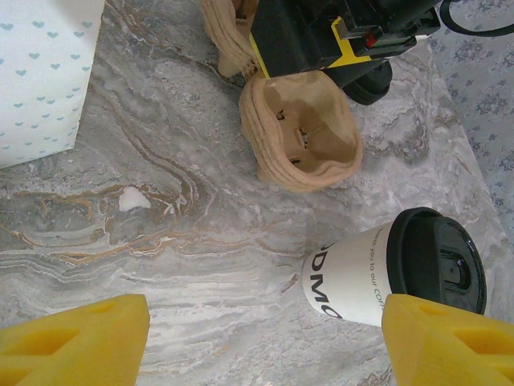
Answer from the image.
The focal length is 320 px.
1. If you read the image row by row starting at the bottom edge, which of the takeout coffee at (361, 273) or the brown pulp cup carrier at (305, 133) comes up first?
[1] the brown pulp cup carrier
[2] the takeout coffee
2
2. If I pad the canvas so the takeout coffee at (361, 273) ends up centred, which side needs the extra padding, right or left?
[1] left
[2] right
2
